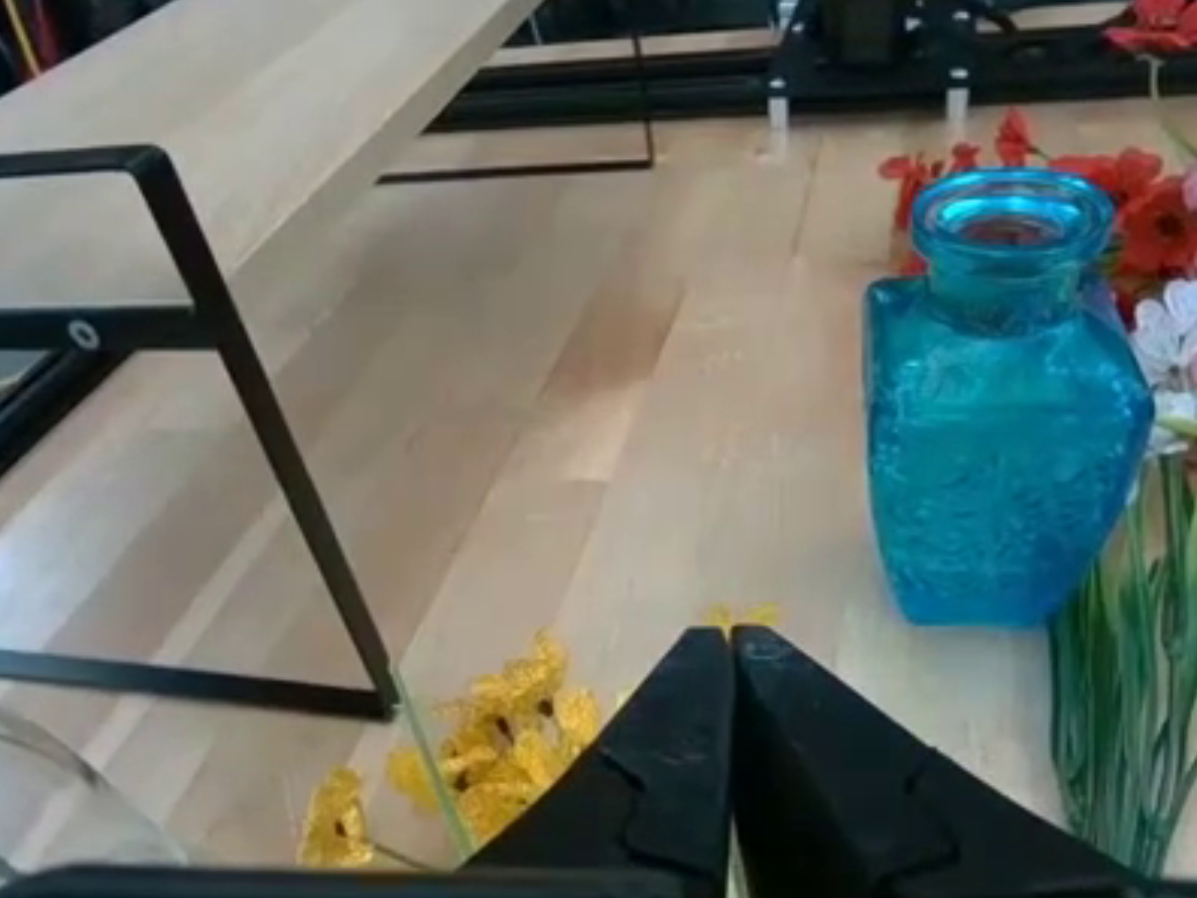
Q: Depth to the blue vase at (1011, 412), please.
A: 238 millimeters
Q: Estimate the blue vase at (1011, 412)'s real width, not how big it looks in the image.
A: 66 millimeters
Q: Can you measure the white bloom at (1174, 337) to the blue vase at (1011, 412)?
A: 137 millimeters
